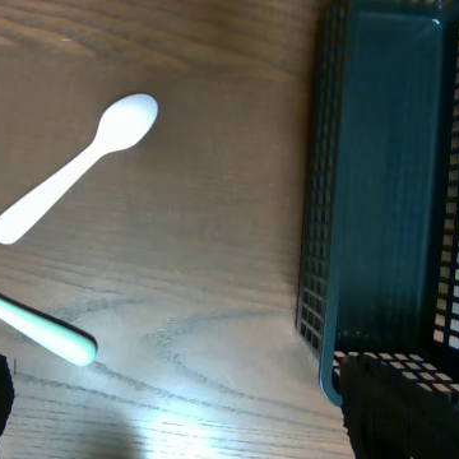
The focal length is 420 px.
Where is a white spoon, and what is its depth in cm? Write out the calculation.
Position in the image: (129, 116)
Opposite edges: (3, 242), (150, 97)
Apparent span = √((150 − 3)² + (242 − 97)²) = 206 px
Physical span ≈ 15.8 cm
Depth = focal length × physical span / apparent span = 420 × 15.8 / 206 = 32.2 cm
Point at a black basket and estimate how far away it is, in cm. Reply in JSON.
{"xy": [437, 68], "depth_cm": 32.5}
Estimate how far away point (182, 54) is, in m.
0.32
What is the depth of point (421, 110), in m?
0.33
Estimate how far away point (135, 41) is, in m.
0.32
